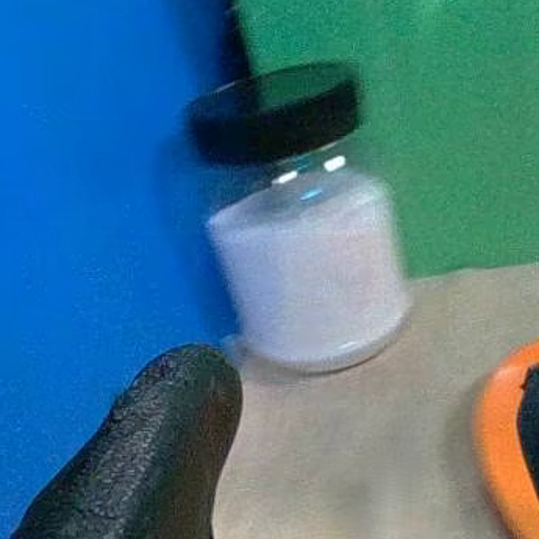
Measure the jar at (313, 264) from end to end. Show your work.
Actual size ≈ 17.0 cm
Endpoints: (262, 75), (341, 367)
Apparent size = √((341 - 262)² + (367 - 75)²) = 302 px
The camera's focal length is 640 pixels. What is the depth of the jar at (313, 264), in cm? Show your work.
Depth = focal length × actual size / apparent size = 640 × 17.0 / 302 = 36.0 cm
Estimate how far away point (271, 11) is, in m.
0.36
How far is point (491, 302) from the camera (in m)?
0.40
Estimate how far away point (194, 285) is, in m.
0.36
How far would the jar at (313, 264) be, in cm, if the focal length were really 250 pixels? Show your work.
Depth = focal length × actual size / apparent size = 250 × 17.0 / 302 = 14.1 cm
